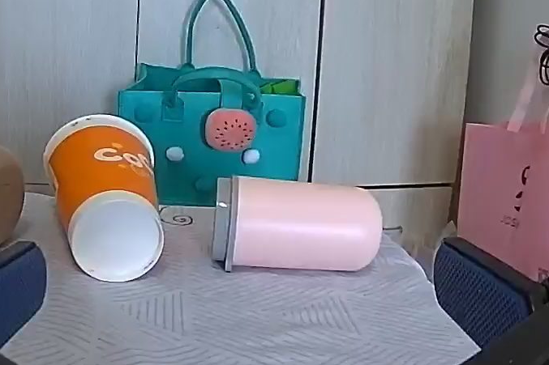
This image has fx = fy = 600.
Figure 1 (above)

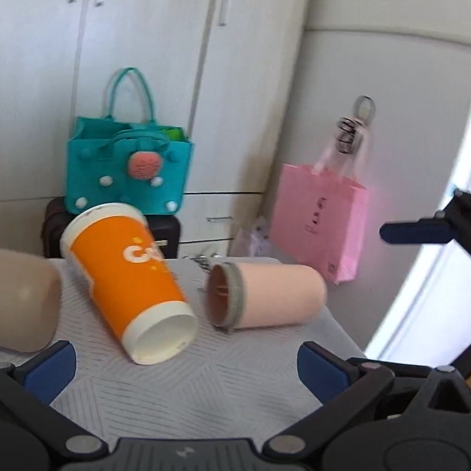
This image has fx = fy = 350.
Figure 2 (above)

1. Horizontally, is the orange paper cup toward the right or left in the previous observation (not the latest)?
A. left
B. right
A
